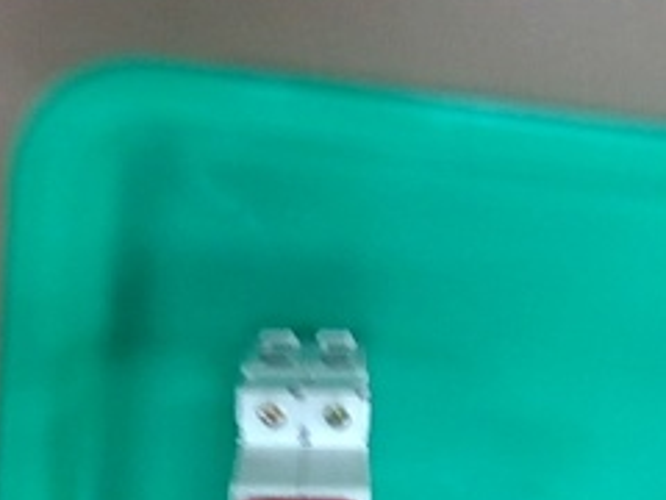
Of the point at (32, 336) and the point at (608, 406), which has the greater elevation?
The point at (32, 336)

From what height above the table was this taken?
31.0 cm

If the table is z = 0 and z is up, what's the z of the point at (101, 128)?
2.6 cm

